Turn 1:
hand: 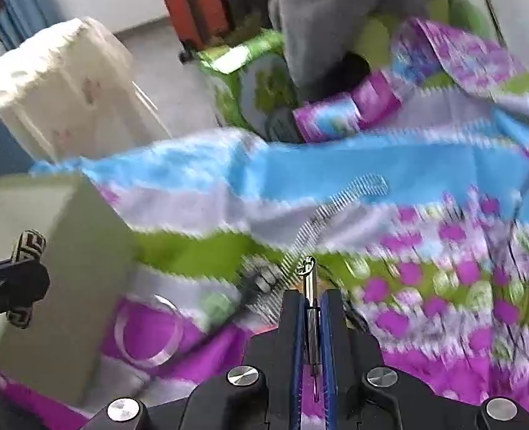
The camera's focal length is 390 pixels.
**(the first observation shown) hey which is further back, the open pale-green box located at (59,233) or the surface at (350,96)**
The surface at (350,96)

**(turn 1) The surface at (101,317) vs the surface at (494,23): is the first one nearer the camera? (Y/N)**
Y

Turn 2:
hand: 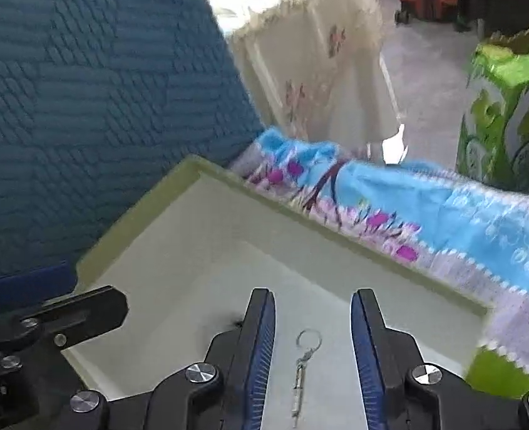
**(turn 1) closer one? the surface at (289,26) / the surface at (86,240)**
The surface at (86,240)

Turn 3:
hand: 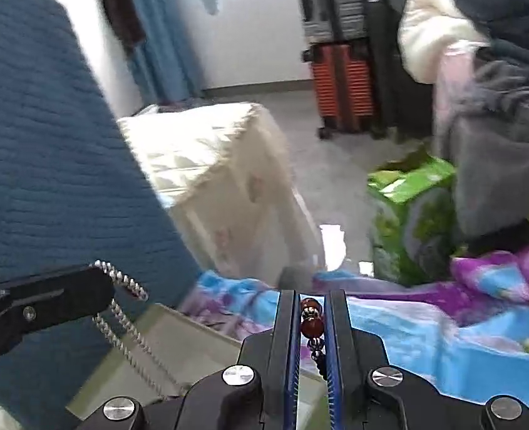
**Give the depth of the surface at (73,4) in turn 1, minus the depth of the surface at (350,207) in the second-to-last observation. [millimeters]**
1621 millimeters

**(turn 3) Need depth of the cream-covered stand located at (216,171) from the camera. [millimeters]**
685 millimeters

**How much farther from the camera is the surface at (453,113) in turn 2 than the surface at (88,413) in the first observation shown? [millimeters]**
694 millimeters

